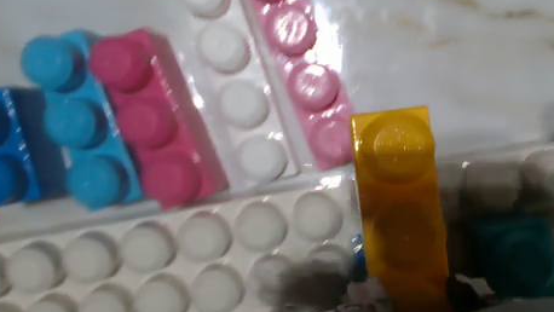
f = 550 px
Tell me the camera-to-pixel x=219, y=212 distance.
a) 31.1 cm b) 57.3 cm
a) 31.1 cm
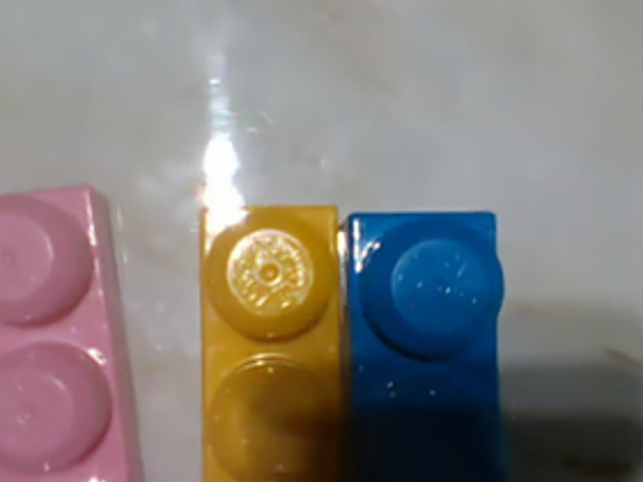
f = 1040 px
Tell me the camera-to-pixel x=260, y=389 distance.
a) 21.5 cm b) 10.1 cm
a) 21.5 cm
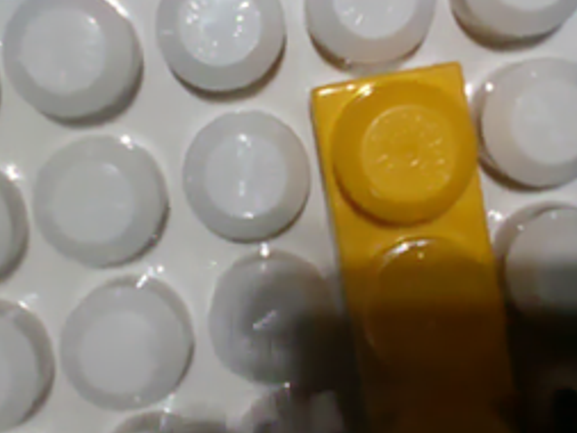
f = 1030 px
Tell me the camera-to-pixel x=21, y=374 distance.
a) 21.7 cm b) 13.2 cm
a) 21.7 cm
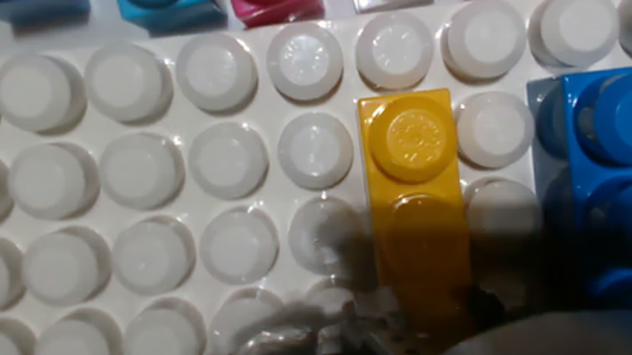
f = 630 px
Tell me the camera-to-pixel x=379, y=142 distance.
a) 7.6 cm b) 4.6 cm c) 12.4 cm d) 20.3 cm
d) 20.3 cm
